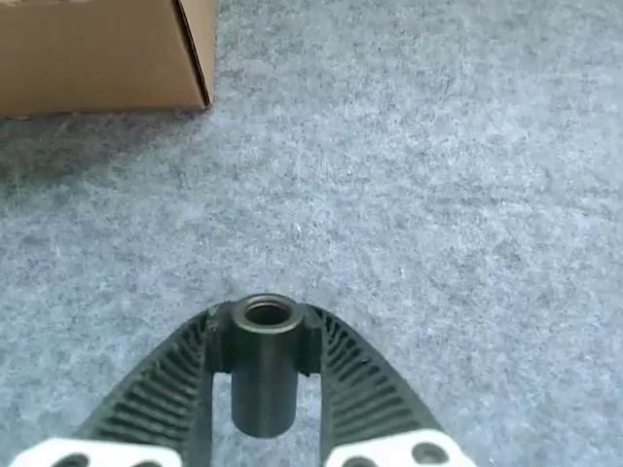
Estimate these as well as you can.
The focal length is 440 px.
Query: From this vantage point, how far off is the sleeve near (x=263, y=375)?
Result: about 10.8 cm
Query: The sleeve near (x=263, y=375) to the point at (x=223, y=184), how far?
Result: about 9.3 cm
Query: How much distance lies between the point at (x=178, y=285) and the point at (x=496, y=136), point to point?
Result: about 14.6 cm
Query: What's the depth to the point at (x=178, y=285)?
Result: about 16.4 cm
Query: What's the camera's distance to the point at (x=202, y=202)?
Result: about 17.8 cm
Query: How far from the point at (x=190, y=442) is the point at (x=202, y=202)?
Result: about 11.2 cm
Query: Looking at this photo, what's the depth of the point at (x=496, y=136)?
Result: about 19.2 cm
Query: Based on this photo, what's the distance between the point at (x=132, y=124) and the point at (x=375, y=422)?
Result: about 16.1 cm
